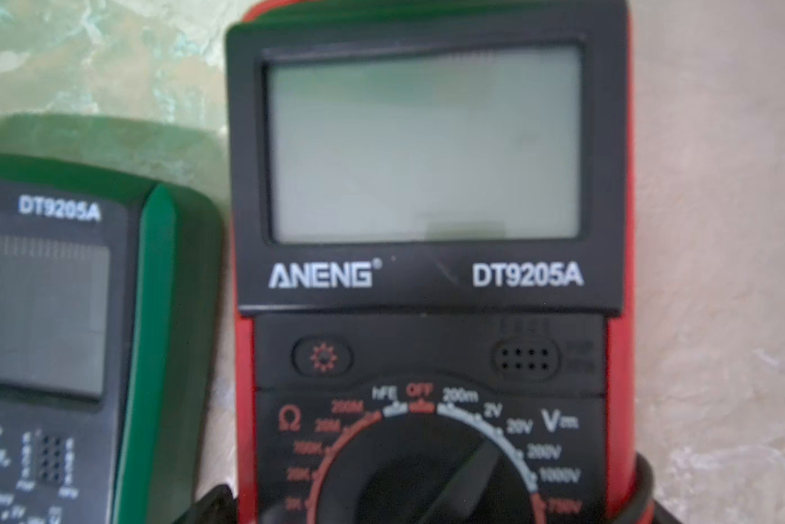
Sweeping the red multimeter @ column 430, row 97 away from the green multimeter @ column 55, row 263 means moving it which way in the image, right or left?
=> Right.
Which side of the red multimeter @ column 430, row 97, left or right in the camera view, faces away from the green multimeter @ column 55, row 263?
=> Right.
